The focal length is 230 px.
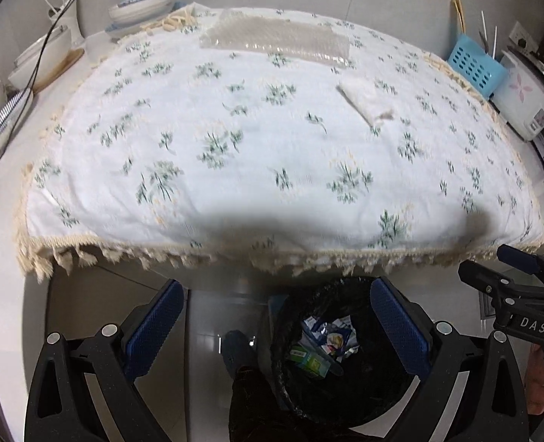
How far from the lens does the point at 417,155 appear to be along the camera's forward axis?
21.5 cm

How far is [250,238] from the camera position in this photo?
0.180m

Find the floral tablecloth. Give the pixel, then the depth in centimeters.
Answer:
(278, 151), 19.5 centimeters

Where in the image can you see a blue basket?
(474, 66)

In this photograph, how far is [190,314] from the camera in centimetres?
89.8

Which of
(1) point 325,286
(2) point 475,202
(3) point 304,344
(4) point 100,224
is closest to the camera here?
(4) point 100,224

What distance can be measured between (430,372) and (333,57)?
0.384m

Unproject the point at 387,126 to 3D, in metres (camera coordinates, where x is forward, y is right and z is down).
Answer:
(0.228, 0.132, -0.109)

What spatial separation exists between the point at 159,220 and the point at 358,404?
1.476 ft

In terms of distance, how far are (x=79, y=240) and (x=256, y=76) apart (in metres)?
0.269

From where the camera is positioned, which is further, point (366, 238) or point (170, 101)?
point (170, 101)

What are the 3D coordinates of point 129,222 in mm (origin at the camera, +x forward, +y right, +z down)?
(166, -117, 2)

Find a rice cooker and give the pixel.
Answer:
(530, 96)

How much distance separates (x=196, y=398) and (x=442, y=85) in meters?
1.333

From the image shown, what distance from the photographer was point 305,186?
0.182m

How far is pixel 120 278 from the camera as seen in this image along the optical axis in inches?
14.21

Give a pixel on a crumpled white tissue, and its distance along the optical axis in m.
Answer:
(363, 99), 0.219 m

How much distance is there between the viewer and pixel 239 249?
187 millimetres

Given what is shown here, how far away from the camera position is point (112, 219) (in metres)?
0.163

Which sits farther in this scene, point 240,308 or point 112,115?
point 240,308

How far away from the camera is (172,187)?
0.168 metres
